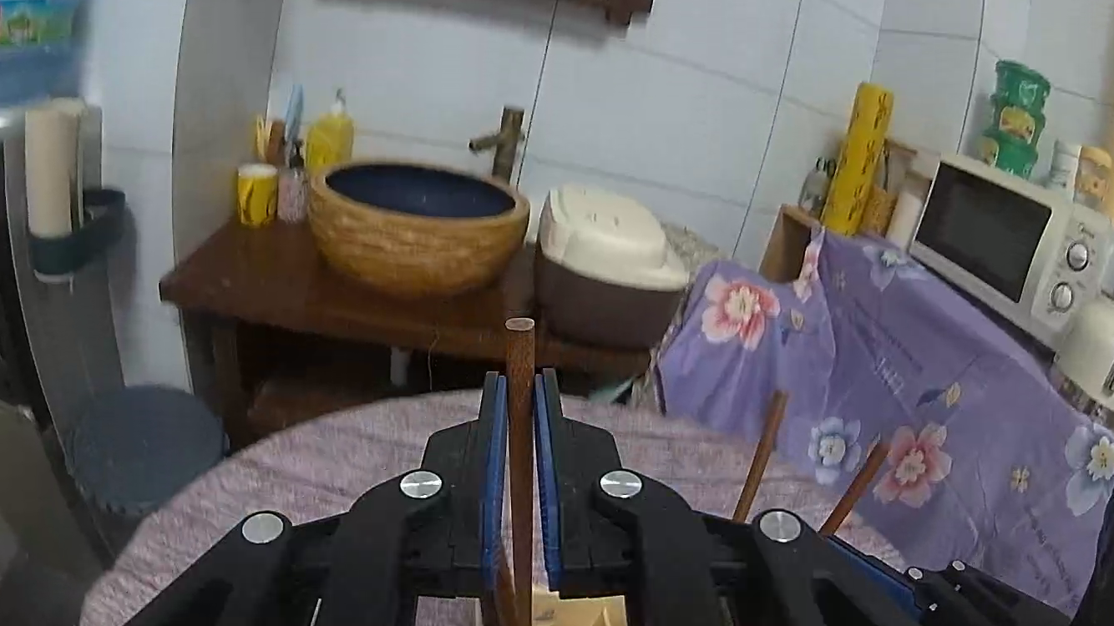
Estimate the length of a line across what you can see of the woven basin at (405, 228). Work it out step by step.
Real size: about 33.4 cm
Edge pixels: (308, 215), (519, 245)
Size in pixels = sqrt((519 - 308)^2 + (245 - 215)^2) = 213 px
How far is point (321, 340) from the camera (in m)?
1.041
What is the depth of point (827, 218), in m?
1.034
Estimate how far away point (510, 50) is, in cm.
101.9
